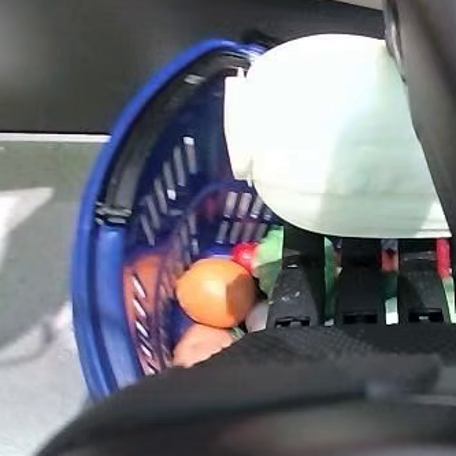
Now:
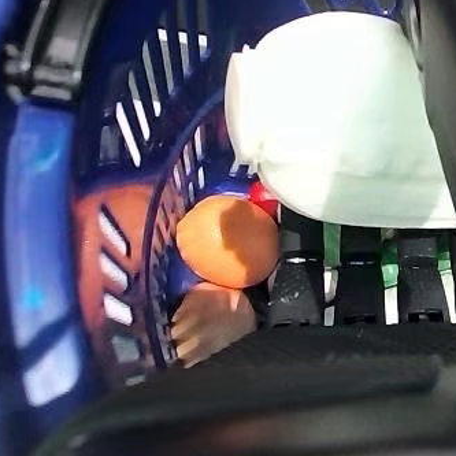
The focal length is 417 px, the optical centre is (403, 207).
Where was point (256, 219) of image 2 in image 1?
[237, 274]
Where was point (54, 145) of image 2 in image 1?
[116, 241]
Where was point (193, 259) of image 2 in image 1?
[189, 306]
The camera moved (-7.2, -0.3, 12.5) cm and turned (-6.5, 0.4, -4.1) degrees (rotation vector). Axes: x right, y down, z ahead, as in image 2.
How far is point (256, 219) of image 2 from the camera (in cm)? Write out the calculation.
In image 1: (237, 274)
Lens distortion: small
Corrected for the turn = (237, 274) rotated by (6.5, -0.4, 4.1) degrees = (233, 214)
Disparity in x = 233 - 256 = -23 px
Pixels from centre = 233 - 403 = -170 px
Depth = (focal length * move right - pixels from centre * move ahead) / disparity = (417 * (-7.2) - (-170) * 12.5) / (-23) = (-3002.4 - (-2125)) / (-23) = -877.4 / (-23) = 38.1 cm
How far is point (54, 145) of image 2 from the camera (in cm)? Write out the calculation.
In image 1: (116, 241)
Lens distortion: small
Corrected for the turn = (116, 241) rotated by (6.5, -0.4, 4.1) degrees = (112, 173)
Disparity in x = 112 - 54 = 58 px
Pixels from centre = 112 - 403 = -291 px
Depth = (focal length * move right - pixels from centre * move ahead) / disparity = (417 * (-7.2) - (-291) * 12.5) / 58 = (-3002.4 - (-3637.5)) / 58 = 635.1 / 58 = 11.0 cm
